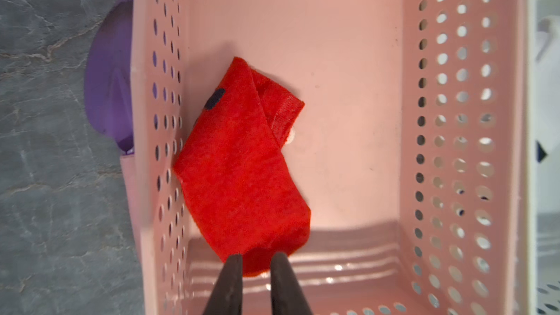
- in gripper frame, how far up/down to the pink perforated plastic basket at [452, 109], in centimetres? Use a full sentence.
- The TCP, moving up or down in the end effector's frame to center on the pink perforated plastic basket at [452, 109], needs to go 2.5 cm up.
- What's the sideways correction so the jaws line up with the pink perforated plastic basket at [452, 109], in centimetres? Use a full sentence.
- Seen from the wrist camera, the pink perforated plastic basket at [452, 109] is offset from the fingertips by 14.7 cm to the right.
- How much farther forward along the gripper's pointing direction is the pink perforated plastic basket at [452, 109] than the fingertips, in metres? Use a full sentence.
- Depth-wise, along the approach, the pink perforated plastic basket at [452, 109] lies in front of the fingers by 0.100 m.
